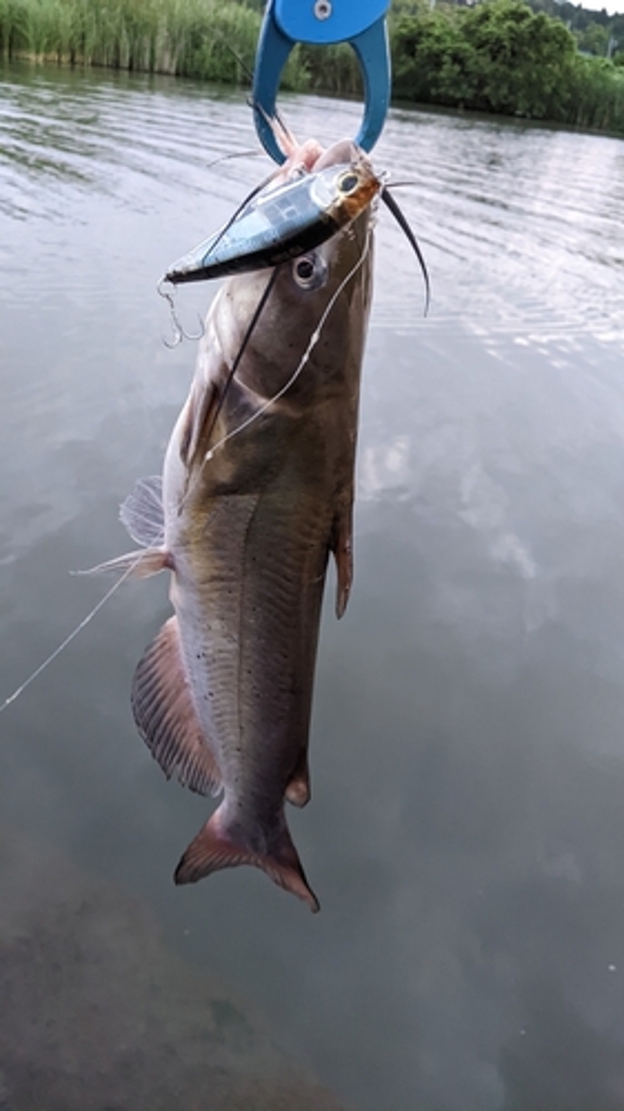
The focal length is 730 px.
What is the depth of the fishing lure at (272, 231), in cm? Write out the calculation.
Edges: (164, 276), (380, 183)
Actual span ≈ 8.4 cm
Apparent span = sqrt((380 - 164)^2 + (276 - 183)^2) = 235 px
Distance = focal length * actual span / apparent span = 730 * 8.4 / 235 = 26.1 cm
